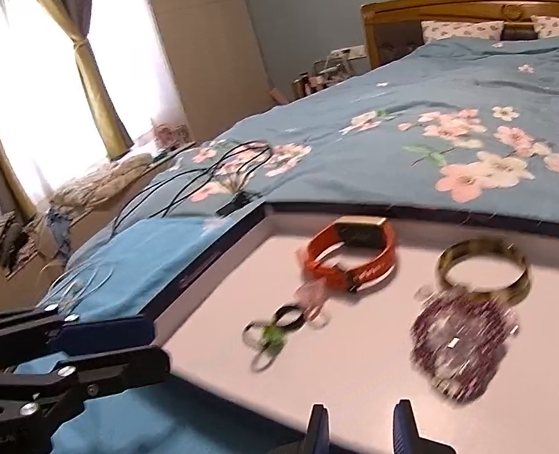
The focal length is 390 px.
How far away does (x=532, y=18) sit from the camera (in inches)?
57.28

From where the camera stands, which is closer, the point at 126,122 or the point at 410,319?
the point at 410,319

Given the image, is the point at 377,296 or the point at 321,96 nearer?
the point at 377,296

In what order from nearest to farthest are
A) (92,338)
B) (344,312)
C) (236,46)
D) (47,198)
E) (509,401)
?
(509,401) < (92,338) < (344,312) < (47,198) < (236,46)

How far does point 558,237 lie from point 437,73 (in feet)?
4.667

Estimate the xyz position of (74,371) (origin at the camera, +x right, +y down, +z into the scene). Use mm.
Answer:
(-88, 52, 136)

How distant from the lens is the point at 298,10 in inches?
97.07

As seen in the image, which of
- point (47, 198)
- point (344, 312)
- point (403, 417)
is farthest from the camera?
point (47, 198)

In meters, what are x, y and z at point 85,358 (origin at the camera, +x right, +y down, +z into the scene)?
(-0.087, 0.050, 0.147)

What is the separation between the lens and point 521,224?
0.222m

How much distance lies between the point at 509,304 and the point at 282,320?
146 mm

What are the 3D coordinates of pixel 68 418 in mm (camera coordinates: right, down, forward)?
(-90, 68, 125)

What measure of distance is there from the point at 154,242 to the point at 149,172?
6.600ft

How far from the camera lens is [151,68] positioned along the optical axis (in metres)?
2.408

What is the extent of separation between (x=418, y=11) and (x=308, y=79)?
84.2 cm

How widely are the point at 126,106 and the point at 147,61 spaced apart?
1.102ft

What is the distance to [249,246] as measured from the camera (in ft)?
1.143

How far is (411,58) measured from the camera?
1721mm

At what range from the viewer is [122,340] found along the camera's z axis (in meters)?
0.195

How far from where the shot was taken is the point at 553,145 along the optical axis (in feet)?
1.942

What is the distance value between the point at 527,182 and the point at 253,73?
271.9 cm

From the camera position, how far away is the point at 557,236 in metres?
0.206
